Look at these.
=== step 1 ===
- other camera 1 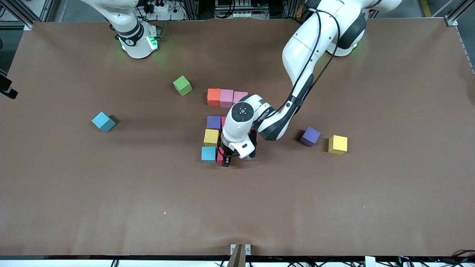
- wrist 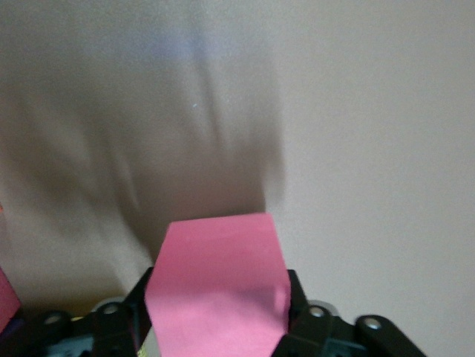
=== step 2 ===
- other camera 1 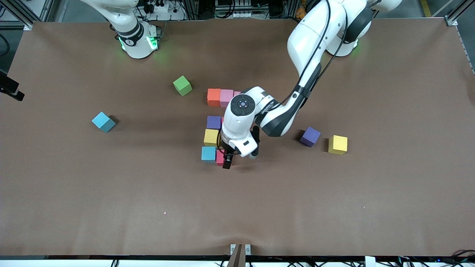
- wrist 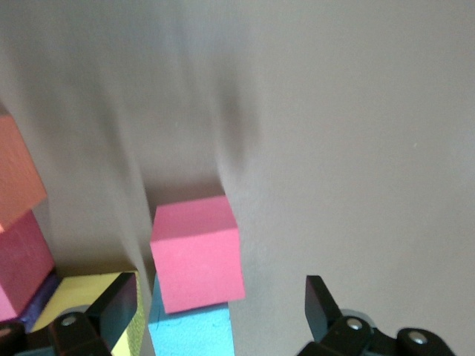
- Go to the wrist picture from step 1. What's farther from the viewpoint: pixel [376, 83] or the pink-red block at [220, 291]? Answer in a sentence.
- Comparing how far pixel [376, 83] and the pink-red block at [220, 291] are from the camera, the farther is pixel [376, 83].
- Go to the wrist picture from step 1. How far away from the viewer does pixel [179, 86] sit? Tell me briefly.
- Pixel [179, 86] sits 14cm from the camera.
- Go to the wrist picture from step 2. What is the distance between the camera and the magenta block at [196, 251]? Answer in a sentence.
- Along the camera's viewing axis, the magenta block at [196, 251] is 18cm out.
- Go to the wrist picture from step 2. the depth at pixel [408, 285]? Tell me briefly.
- From the lens, pixel [408, 285] is about 31cm away.
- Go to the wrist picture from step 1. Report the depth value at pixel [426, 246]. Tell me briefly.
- Pixel [426, 246] sits 21cm from the camera.
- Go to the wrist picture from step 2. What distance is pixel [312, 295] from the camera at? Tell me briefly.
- The camera sees pixel [312, 295] at a depth of 14cm.
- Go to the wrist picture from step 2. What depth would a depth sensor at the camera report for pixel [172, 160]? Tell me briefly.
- Pixel [172, 160] has a depth from the camera of 23cm.
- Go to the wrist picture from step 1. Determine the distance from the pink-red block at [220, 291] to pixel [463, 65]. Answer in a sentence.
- Between the pink-red block at [220, 291] and pixel [463, 65], the distance is 18cm.
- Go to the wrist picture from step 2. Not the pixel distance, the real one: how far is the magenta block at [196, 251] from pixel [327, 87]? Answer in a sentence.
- distance from the magenta block at [196, 251] to pixel [327, 87] is roughly 16cm
